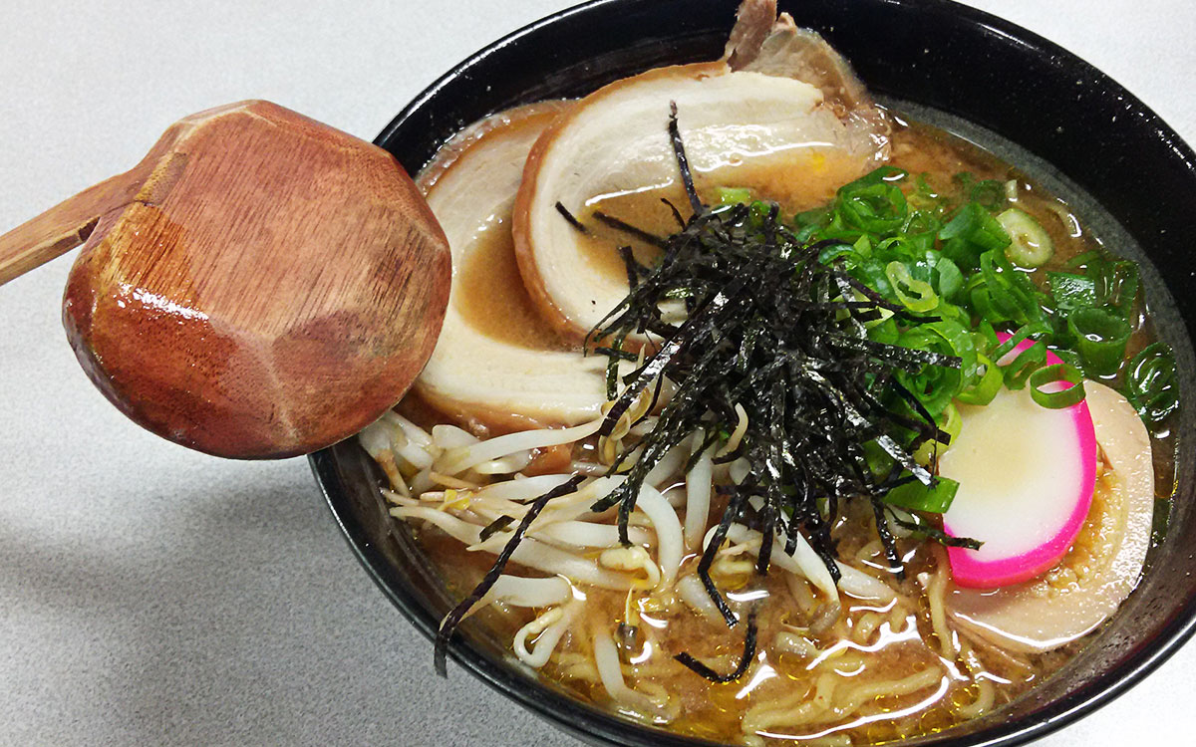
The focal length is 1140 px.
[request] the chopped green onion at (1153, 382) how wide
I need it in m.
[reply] Roughly 0.012 metres.
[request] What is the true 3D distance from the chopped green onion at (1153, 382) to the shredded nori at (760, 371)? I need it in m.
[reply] Just about 0.094 metres.
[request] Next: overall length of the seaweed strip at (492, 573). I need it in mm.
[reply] It measures roughly 45 millimetres.
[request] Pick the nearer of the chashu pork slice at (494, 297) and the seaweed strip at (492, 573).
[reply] the seaweed strip
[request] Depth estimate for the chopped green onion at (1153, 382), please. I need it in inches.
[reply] Close to 10.0 inches.
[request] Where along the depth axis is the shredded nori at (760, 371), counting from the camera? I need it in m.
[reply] The camera is 0.233 metres from the shredded nori at (760, 371).
